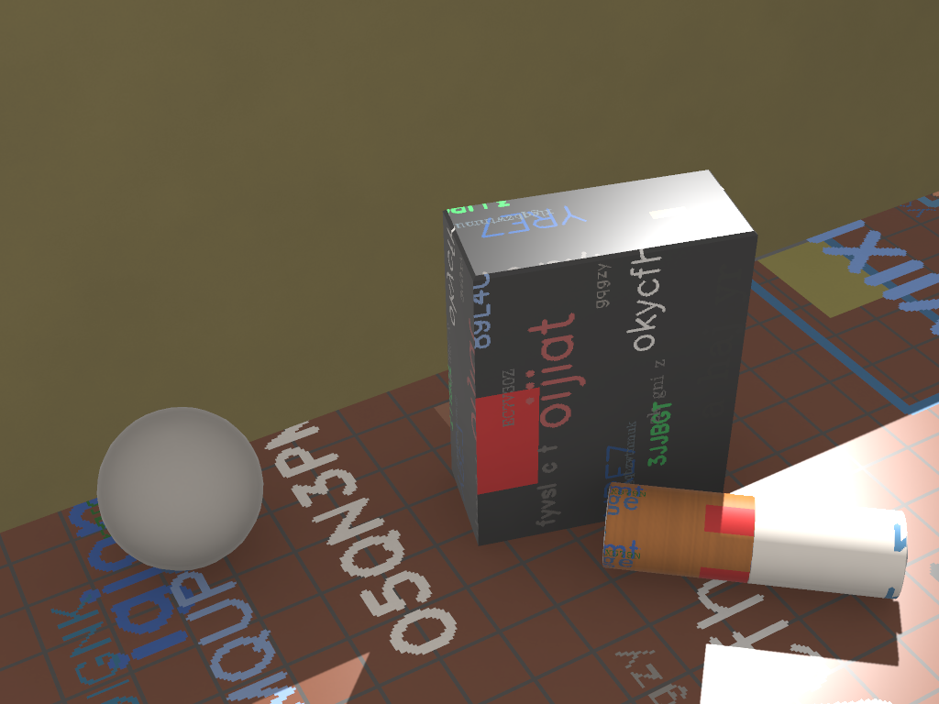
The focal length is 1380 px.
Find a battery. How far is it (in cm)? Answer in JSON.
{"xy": [756, 540], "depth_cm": 32.3}
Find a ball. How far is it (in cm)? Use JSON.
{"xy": [180, 489], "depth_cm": 31.8}
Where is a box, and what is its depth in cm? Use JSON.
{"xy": [592, 346], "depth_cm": 31.5}
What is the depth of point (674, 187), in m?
0.32
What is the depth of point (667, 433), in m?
0.34
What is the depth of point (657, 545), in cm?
32.6
